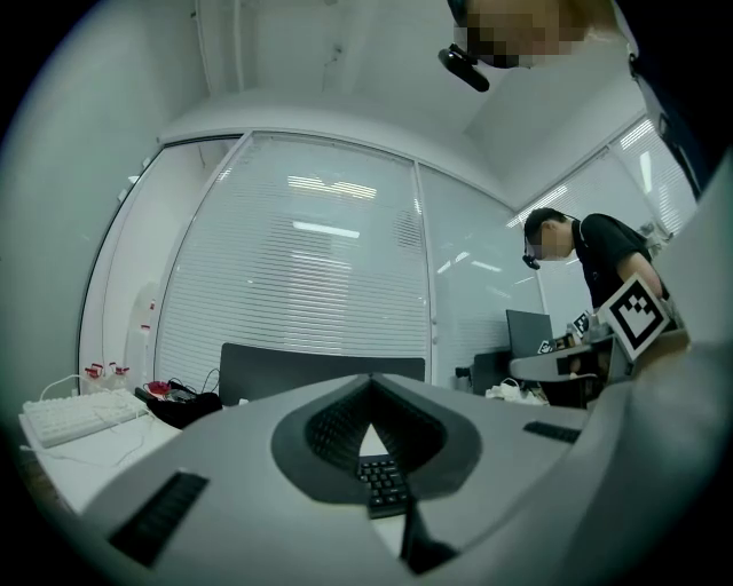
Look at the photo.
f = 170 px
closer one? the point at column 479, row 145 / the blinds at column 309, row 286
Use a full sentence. Of the point at column 479, row 145 and the blinds at column 309, row 286, the lower depth value goes to the blinds at column 309, row 286.
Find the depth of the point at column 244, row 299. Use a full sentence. From where the picture was taken, the point at column 244, row 299 is about 61.4 cm away.
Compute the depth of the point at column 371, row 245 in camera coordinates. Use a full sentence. The depth at the point at column 371, row 245 is 83.5 cm.
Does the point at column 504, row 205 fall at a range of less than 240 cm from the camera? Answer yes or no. Yes
